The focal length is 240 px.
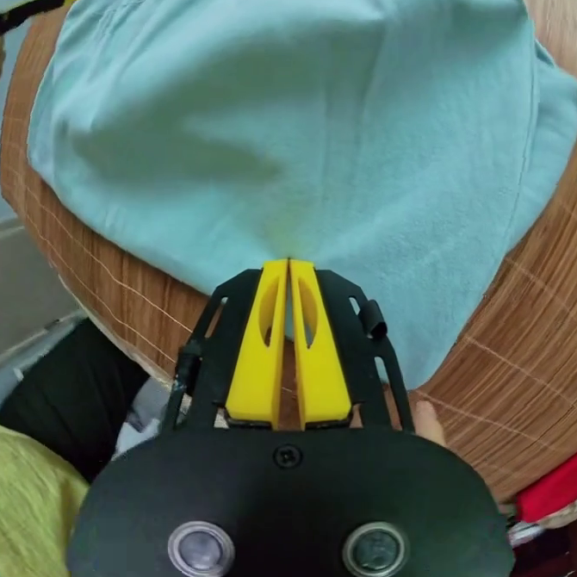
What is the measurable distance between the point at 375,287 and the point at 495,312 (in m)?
0.108

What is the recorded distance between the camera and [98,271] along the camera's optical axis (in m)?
0.278

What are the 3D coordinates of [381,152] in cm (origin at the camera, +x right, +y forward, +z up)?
(5.4, 11.9, 7.8)

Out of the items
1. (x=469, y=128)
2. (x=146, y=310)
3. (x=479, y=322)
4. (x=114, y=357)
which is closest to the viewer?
(x=469, y=128)

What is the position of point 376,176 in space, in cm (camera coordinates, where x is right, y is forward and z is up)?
(5.2, 12.6, 6.5)

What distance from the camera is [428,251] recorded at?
0.124m

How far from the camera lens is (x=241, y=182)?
150mm

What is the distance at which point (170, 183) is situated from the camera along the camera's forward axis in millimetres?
165

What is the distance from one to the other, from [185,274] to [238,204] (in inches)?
2.84

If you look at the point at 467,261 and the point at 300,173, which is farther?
the point at 300,173

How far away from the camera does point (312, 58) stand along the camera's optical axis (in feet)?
0.315

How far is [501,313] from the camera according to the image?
0.142 m

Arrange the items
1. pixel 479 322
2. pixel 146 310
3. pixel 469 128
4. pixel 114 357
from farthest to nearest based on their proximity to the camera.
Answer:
1. pixel 114 357
2. pixel 146 310
3. pixel 479 322
4. pixel 469 128

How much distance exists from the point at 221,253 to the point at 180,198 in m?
0.056

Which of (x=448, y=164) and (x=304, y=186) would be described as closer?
(x=448, y=164)

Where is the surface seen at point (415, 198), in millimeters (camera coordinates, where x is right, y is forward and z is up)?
(73, 121, 51)

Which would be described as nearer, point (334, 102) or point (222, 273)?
point (334, 102)

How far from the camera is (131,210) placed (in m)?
0.182

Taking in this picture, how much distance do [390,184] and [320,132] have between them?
0.052 metres

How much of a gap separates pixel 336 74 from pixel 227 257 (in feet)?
0.457

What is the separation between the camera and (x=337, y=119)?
0.382 feet

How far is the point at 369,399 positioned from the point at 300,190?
125mm

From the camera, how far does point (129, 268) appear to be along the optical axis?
24.8cm
